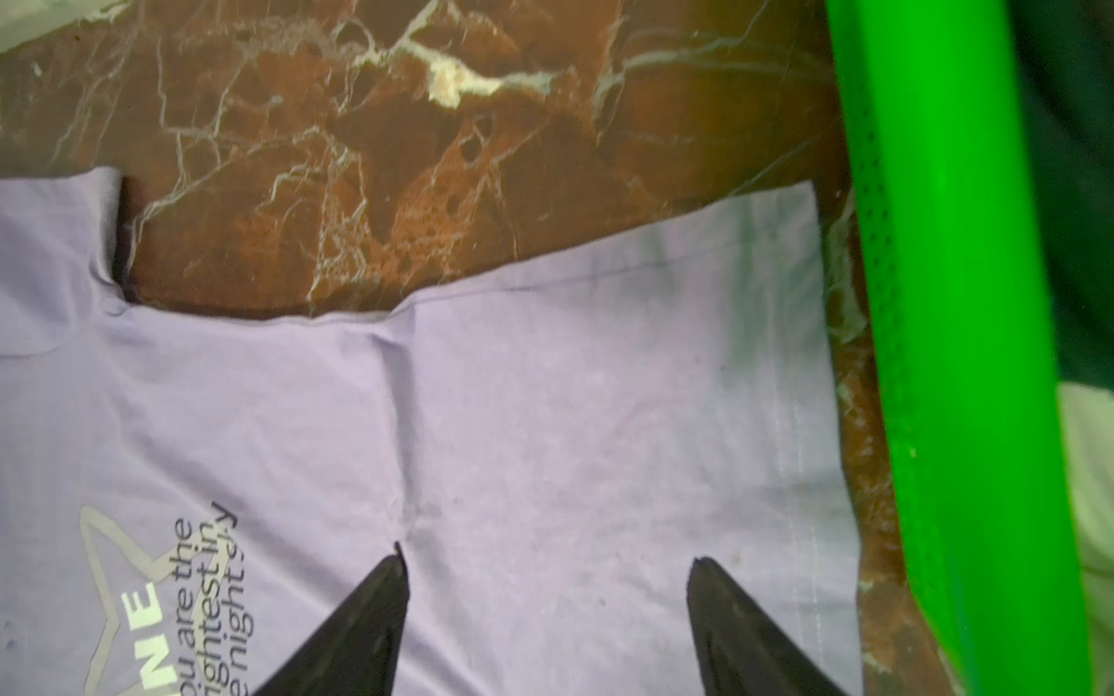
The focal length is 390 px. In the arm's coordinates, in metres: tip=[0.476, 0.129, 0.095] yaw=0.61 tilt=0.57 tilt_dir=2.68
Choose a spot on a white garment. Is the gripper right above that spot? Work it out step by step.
White garment: pixel (574, 424)
Going straight down, the gripper lands at: (594, 475)
Gap right in the image ≈ -0.009 m
Gap up in the image ≈ 0.021 m
Image right, in the arm's axes = (cos(yaw), sin(yaw)) = (cos(0.61), sin(0.61)) = (0.820, 0.573)
Image up, in the arm's axes = (-sin(yaw), cos(yaw)) = (-0.573, 0.820)
Move = gap right × image right + gap up × image up = -0.009 × (0.820, 0.573) + 0.021 × (-0.573, 0.820) = (-0.019, 0.012) m
Goal = tip + move = (0.476, 0.129) + (-0.019, 0.012) = (0.457, 0.141) m
Length of the move = √((-0.019)² + 0.012²) = 0.022 m
Lined up (within 0.02 m)? 0.022 ≥ 0.02, so no
